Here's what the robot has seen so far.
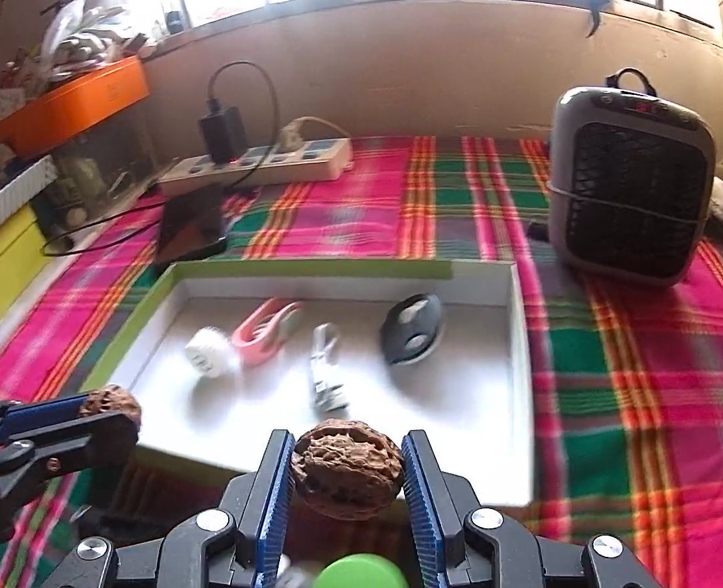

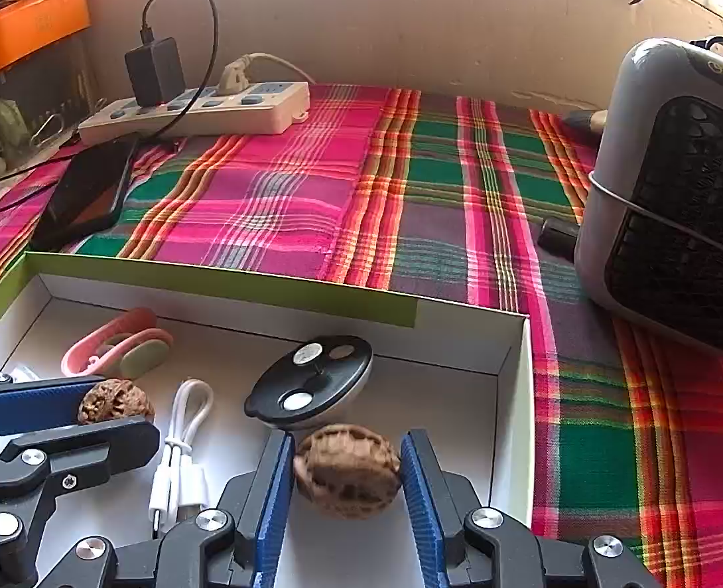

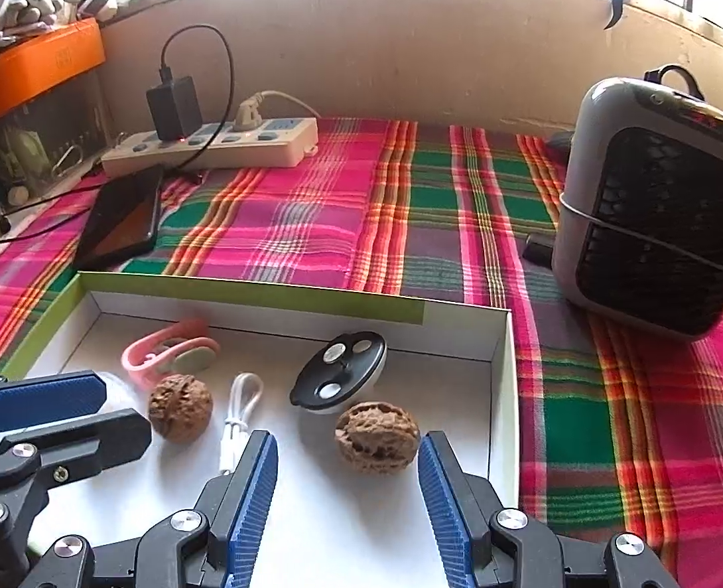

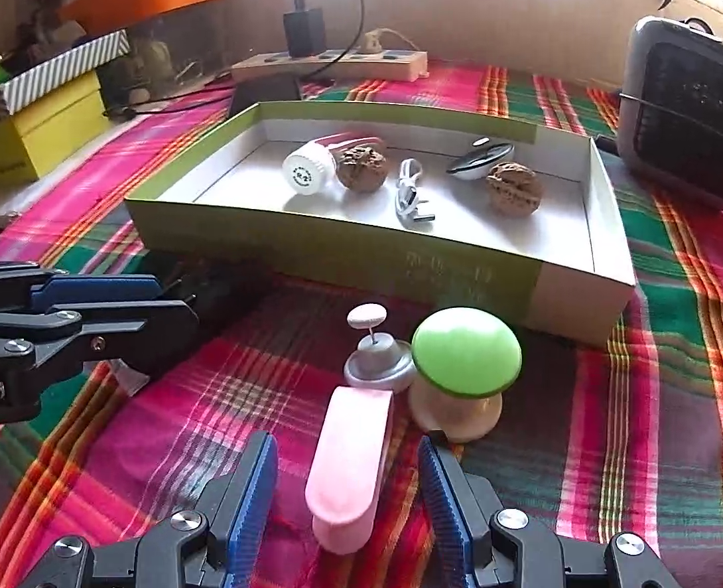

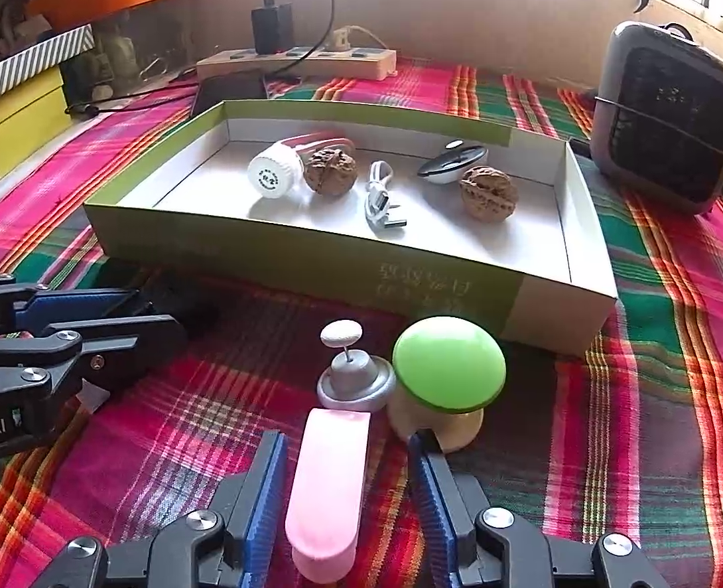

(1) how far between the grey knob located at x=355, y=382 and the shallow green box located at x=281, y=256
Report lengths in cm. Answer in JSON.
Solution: {"estimate_cm": 6.2}
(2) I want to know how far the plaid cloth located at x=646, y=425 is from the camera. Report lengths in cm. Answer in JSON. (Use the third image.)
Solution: {"estimate_cm": 15.6}
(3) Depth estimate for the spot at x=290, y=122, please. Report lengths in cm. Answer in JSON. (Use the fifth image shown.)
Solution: {"estimate_cm": 26.7}
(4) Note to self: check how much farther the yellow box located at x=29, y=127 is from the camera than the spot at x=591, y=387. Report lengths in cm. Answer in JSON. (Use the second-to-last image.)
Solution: {"estimate_cm": 19.3}
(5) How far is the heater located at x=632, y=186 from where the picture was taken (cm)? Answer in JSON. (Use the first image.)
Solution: {"estimate_cm": 21.0}
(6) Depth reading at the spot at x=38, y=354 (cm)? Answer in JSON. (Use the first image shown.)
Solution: {"estimate_cm": 28.7}
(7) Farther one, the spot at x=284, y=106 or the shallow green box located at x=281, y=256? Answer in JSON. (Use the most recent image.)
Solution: {"estimate": "spot at x=284, y=106"}
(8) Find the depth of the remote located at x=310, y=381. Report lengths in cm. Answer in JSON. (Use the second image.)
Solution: {"estimate_cm": 12.4}
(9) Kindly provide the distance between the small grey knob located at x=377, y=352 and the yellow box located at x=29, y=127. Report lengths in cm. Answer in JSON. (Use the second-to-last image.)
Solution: {"estimate_cm": 48.7}
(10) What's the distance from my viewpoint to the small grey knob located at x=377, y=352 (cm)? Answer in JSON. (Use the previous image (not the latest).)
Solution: {"estimate_cm": 13.0}
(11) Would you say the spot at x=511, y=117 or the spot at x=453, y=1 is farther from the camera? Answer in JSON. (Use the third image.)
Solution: {"estimate": "spot at x=511, y=117"}
